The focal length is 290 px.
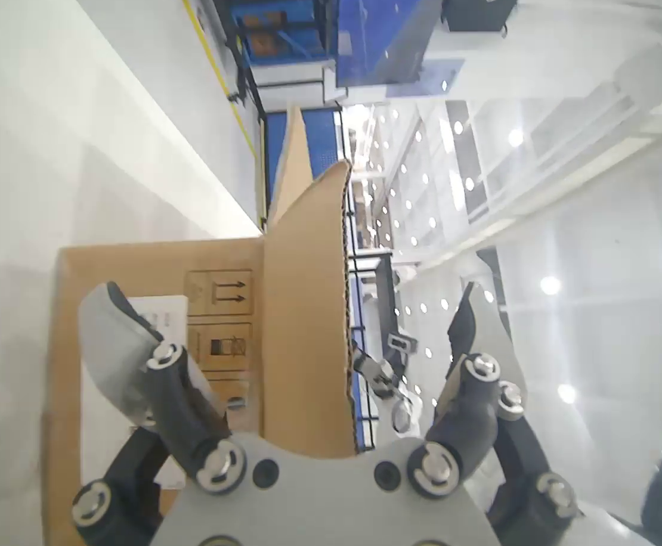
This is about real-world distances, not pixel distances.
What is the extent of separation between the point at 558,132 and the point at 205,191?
5.024 metres

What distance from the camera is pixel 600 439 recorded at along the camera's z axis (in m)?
3.452

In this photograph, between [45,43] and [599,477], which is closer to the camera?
[45,43]

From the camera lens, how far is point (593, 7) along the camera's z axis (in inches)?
110.04

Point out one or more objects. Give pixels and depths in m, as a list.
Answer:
- cardboard box (141, 264): 0.197 m

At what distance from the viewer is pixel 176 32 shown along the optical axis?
163.3 centimetres

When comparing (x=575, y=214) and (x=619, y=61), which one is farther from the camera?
(x=575, y=214)

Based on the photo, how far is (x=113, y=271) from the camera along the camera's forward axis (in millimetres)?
196

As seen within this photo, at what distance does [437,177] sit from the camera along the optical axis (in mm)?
5357

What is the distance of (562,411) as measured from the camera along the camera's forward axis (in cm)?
370.2

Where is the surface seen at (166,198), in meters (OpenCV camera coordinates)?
(-0.212, -0.096, 0.361)

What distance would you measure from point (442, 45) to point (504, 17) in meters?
0.670

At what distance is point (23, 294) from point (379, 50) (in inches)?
125.67

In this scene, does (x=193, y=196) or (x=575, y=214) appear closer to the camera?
(x=193, y=196)

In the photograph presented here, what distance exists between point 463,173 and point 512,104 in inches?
46.82

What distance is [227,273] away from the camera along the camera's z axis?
196mm

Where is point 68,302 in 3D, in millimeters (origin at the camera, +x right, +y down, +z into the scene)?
(-188, 21, 193)

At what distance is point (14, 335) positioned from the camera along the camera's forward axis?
0.164 m
